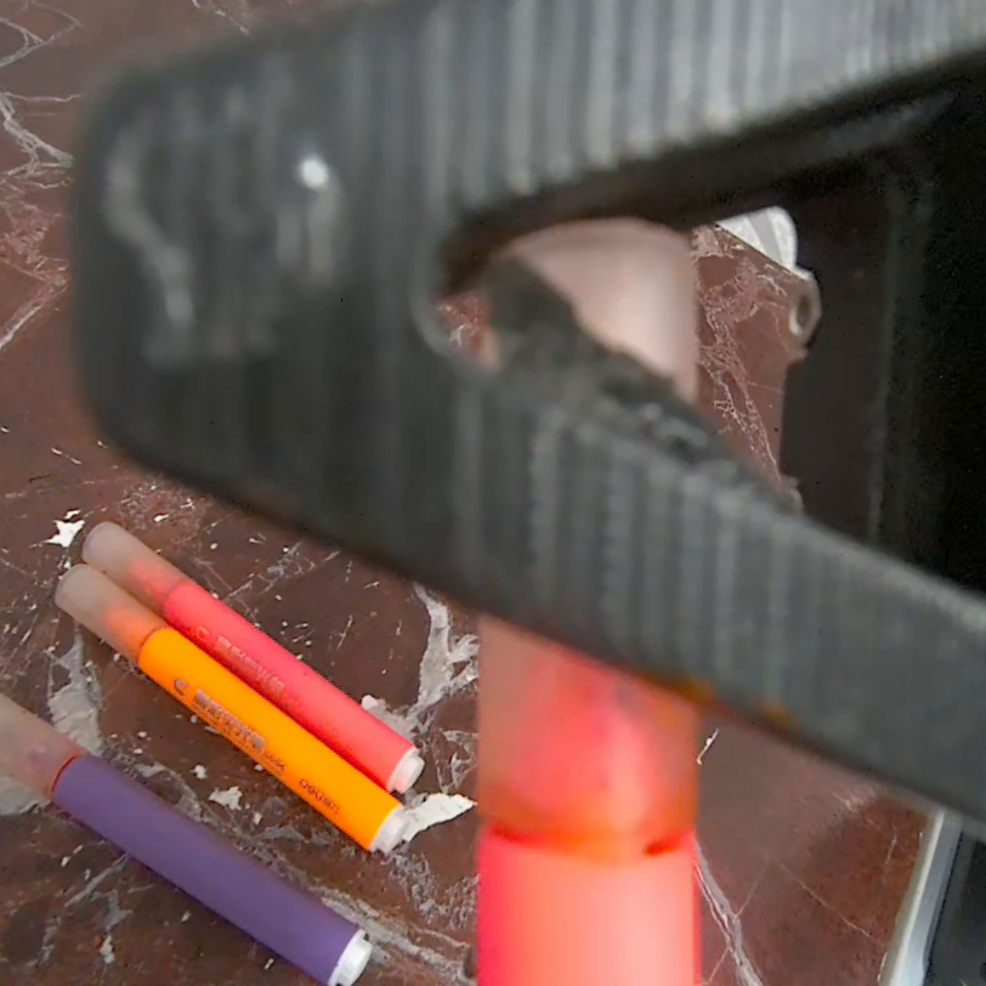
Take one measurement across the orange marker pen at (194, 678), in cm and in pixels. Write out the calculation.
Actual size ≈ 13.5 cm
Edge pixels: (63, 577), (399, 838)
Apparent size = sqrt((399 - 63)^2 + (838 - 577)^2) = 425 px
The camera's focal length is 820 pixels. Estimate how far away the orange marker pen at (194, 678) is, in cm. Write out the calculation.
Distance = focal length * actual size / apparent size = 820 * 13.5 / 425 = 26.0 cm
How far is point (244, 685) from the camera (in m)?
0.262
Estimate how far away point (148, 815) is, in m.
0.230
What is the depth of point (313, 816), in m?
0.255
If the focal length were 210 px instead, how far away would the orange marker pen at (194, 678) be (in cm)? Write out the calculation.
Distance = focal length * actual size / apparent size = 210 * 13.5 / 425 = 6.7 cm
